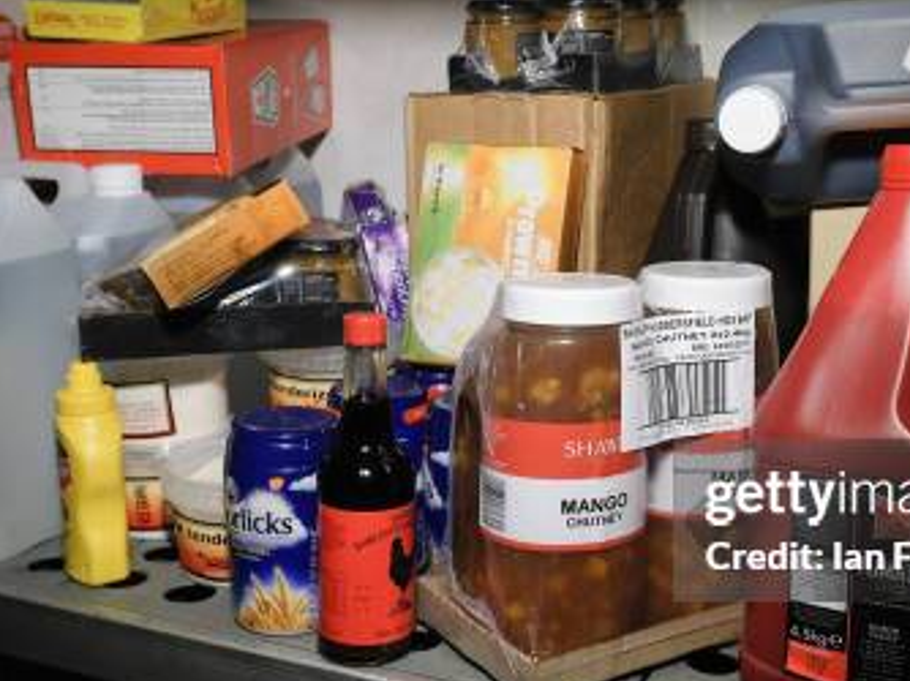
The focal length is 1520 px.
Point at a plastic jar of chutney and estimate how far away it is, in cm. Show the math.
Location: (551, 469)
Edges: (551, 655), (554, 276)
Size in the image = sqrt((554 - 551)**2 + (655 - 276)**2) = 379 px
True size ~ 21.1 cm
Depth = focal length * true size / size in the image = 1520 * 21.1 / 379 = 84.6 cm
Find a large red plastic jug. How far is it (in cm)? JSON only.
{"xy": [889, 445], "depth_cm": 80.0}
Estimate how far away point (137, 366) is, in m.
1.072
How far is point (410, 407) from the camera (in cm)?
100.4
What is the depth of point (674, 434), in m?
0.868
